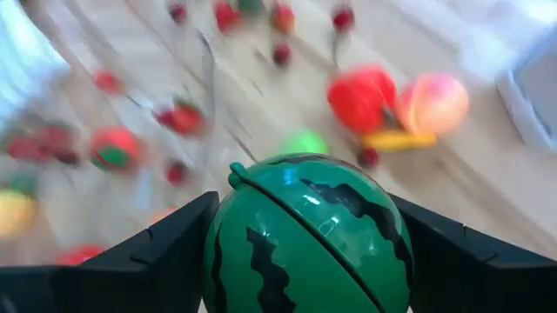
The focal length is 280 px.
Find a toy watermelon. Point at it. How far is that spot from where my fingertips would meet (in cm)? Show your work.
Where the fingertips would meet: pixel (304, 202), depth ≈ 10.9 cm
Toy watermelon: pixel (308, 247), depth ≈ 6.7 cm
Ahead = object depth - fingertip depth = 6.7 - 10.9 = -4.2 cm
Right of the fingertips ≈ -0.3 cm
Down from the fingertips ≈ 0.4 cm
Straight-line distance = sqrt(ahead^2 + right^2 + down^2) = sqrt((-4.2)^2 + (-0.3)^2 + 0.4^2) = 4.2 cm
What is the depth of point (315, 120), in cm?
29.5
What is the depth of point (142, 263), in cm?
5.7
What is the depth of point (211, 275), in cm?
7.4
